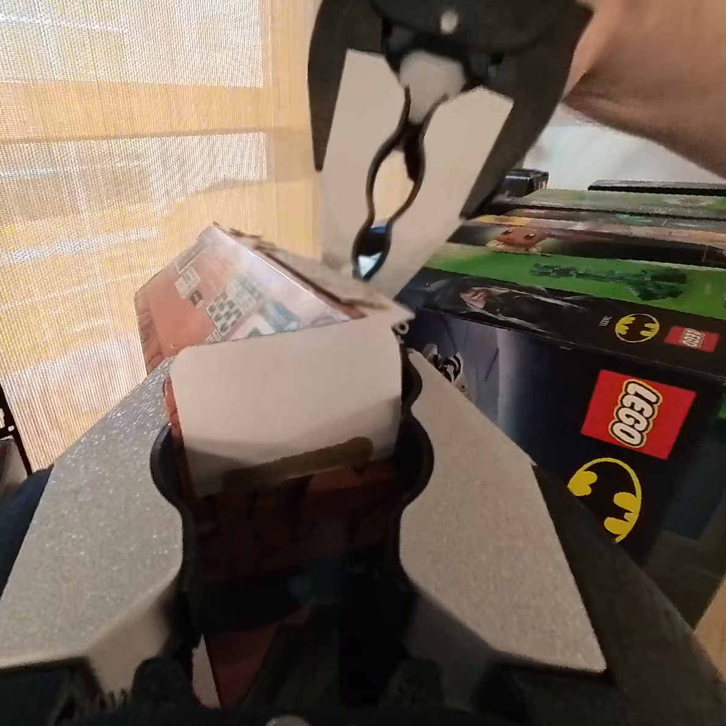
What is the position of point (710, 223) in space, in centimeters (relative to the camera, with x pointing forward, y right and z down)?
(43.3, 26.1, -10.2)

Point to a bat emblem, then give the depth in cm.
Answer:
(594, 484), 21.6 cm

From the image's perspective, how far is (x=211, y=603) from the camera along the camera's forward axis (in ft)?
0.365

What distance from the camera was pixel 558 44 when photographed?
18.7cm

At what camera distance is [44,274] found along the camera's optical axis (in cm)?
43.7

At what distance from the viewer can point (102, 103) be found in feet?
1.488

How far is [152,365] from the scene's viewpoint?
17.0cm

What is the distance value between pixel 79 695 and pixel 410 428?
0.072 m

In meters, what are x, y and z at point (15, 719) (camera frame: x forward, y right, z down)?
(0.046, -0.038, 0.040)

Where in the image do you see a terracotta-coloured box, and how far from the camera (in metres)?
[240, 289], 0.160 metres

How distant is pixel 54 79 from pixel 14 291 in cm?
18.4

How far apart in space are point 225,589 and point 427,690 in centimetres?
7.1

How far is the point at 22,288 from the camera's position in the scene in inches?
16.54

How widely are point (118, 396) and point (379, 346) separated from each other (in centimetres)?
51.6

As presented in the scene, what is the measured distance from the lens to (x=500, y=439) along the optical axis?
0.332 ft

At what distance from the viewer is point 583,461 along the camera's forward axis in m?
0.215
